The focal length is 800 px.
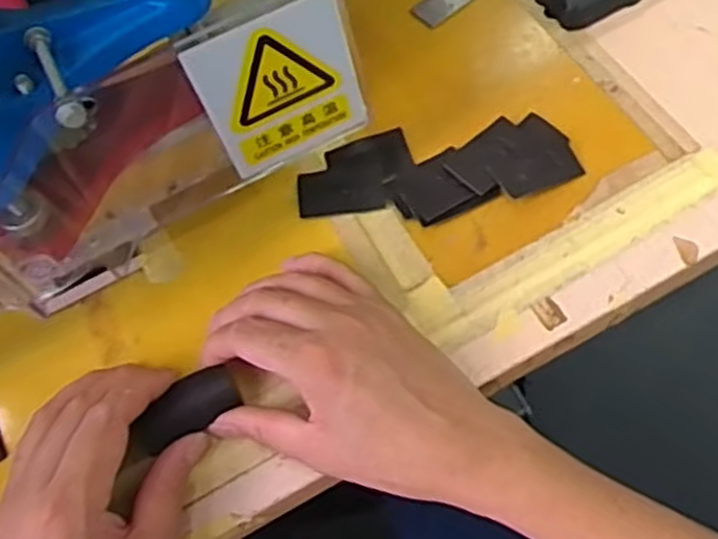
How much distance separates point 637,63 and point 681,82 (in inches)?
1.30

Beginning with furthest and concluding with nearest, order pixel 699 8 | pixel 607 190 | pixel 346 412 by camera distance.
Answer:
pixel 699 8 → pixel 607 190 → pixel 346 412

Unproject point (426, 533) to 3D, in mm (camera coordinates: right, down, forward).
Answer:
(58, 224, 677)

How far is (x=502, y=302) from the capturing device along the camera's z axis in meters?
0.462

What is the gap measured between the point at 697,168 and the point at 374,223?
0.204 metres

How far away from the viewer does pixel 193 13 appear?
425 mm

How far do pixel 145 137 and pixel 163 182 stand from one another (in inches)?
2.28

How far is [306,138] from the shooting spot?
454 mm

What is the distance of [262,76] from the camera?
40.5 centimetres

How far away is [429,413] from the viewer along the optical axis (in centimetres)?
39.4

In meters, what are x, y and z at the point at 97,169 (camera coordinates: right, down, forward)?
(-0.139, -0.054, 0.438)

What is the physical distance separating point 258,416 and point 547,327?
0.168 meters

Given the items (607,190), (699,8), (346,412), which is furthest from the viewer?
(699,8)

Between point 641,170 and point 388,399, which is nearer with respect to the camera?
point 388,399

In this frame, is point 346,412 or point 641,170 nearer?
point 346,412

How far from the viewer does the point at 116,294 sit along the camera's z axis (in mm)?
510

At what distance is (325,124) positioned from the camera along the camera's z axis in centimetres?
45.2

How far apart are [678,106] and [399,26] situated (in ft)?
0.676

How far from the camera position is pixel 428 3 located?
1.931 ft

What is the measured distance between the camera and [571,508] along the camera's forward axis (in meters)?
0.395

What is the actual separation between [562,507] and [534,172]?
0.206 metres

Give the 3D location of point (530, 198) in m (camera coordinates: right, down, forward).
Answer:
(0.107, -0.044, 0.486)

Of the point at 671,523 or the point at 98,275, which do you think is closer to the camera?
the point at 671,523
